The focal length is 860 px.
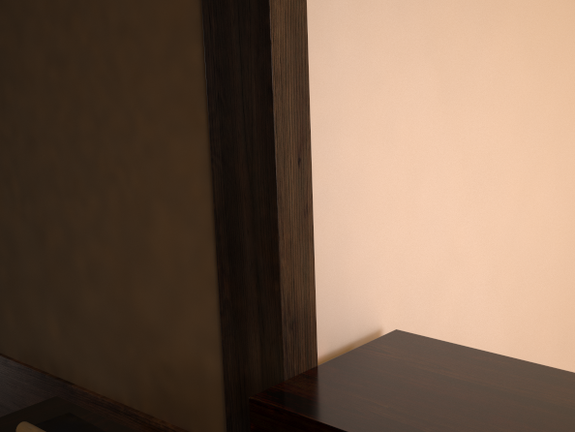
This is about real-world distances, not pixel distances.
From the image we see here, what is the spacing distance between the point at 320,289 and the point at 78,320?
2.44 feet

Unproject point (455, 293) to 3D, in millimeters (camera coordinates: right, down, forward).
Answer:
(444, 206, 2250)

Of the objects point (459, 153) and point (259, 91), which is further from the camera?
point (459, 153)

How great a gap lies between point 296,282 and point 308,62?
0.43 m

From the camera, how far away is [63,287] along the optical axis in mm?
2259

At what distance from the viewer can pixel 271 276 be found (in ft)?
5.57

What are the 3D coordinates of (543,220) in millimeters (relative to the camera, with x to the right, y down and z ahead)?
(776, 13, 2583)

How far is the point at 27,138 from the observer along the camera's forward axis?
88.4 inches

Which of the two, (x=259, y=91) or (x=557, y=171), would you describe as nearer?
(x=259, y=91)

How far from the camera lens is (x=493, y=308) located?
241cm

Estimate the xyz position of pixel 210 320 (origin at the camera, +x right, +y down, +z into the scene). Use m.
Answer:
(-0.17, 0.23, 1.87)

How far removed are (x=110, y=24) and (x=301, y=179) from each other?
592 mm

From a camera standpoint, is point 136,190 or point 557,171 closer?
point 136,190

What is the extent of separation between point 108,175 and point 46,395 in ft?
2.45

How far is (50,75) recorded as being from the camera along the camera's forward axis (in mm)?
2120

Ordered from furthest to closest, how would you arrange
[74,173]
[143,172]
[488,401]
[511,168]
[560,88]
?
[560,88] > [511,168] > [74,173] > [143,172] > [488,401]

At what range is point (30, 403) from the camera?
8.12 feet

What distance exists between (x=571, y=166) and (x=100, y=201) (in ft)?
4.85

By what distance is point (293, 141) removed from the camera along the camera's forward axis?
1.67 metres

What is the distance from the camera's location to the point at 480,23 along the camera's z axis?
2.18 metres

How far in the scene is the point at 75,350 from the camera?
227 centimetres

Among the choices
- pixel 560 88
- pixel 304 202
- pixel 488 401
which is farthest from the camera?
pixel 560 88

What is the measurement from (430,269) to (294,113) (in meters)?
0.68
